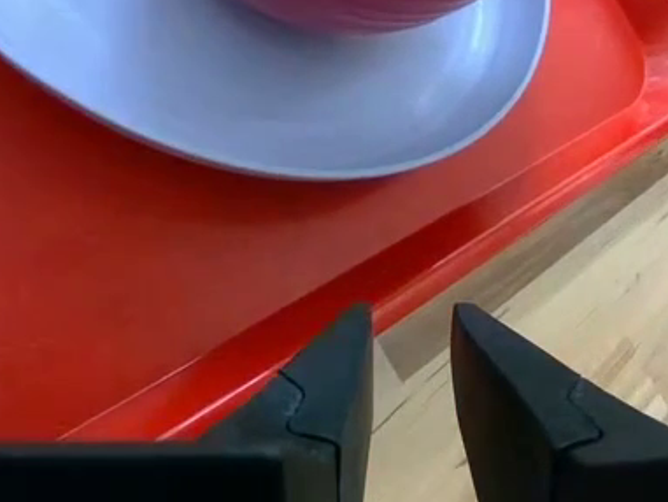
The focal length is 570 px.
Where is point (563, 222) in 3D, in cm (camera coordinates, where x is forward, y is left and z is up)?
(25.9, -10.8, 1.4)

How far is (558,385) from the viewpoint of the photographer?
2.79 inches

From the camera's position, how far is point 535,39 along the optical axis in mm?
229

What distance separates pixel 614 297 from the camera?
0.26 m

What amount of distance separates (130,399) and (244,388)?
0.110 ft

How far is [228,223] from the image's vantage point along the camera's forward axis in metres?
0.19

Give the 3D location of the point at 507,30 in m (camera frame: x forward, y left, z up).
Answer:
(0.237, -0.075, 0.095)

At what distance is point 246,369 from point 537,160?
16.8 cm

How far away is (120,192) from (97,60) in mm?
44

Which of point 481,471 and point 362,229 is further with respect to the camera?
point 362,229

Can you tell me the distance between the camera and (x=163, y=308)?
178mm

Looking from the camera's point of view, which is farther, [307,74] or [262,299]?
[307,74]

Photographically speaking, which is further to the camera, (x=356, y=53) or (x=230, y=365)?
(x=356, y=53)

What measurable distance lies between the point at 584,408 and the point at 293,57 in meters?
0.18

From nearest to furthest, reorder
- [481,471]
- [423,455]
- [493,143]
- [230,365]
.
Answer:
[481,471] → [230,365] → [423,455] → [493,143]

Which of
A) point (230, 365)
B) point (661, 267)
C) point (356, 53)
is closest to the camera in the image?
point (230, 365)

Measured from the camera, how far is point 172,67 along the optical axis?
194 mm

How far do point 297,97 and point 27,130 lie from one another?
0.09 m

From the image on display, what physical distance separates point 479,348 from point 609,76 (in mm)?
272

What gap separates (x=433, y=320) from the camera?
218 mm

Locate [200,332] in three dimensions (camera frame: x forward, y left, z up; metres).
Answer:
(0.181, 0.041, -0.025)

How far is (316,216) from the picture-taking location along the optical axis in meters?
0.21

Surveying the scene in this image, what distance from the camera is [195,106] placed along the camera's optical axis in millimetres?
193
